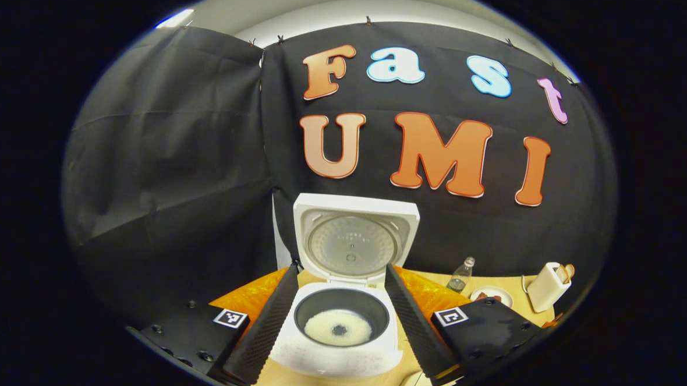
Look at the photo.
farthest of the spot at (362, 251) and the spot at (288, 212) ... spot at (288, 212)
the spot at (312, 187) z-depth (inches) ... 37.7
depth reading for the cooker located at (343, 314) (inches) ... 16.5
